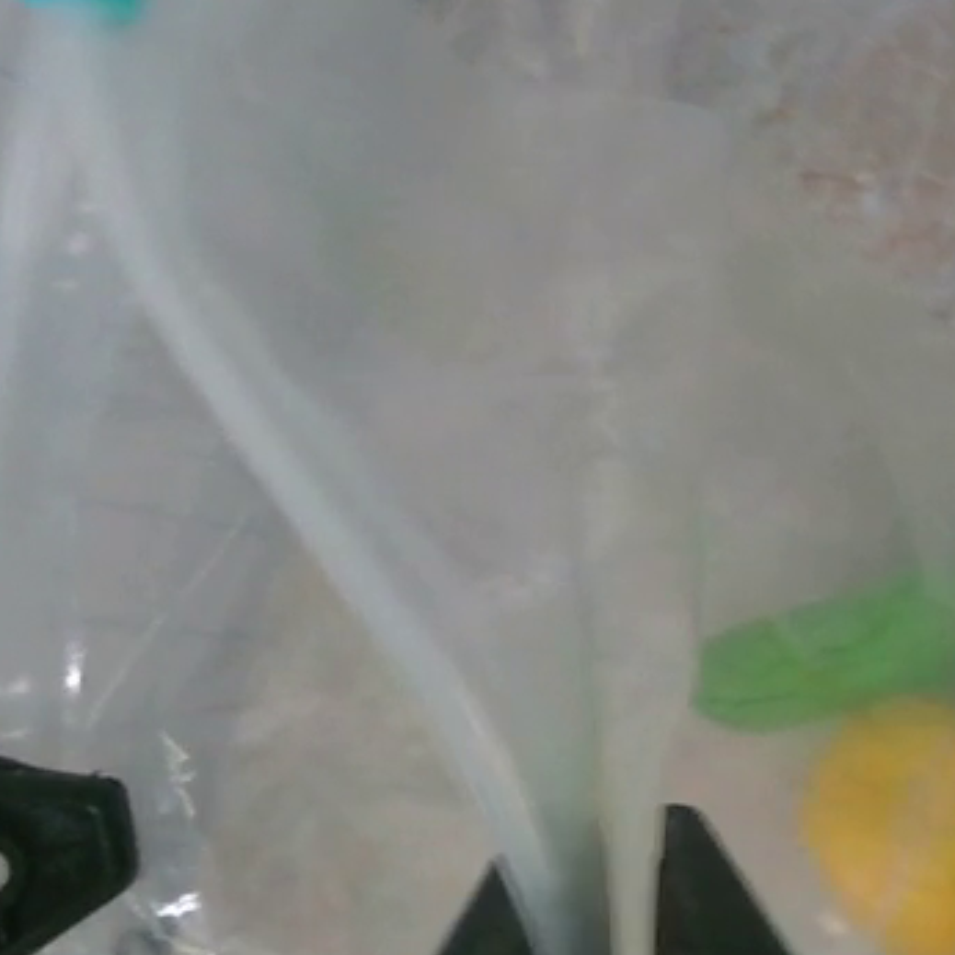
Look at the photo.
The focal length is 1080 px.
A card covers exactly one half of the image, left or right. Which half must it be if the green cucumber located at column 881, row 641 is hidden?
right
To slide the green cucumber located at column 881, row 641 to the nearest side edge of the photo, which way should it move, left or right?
right
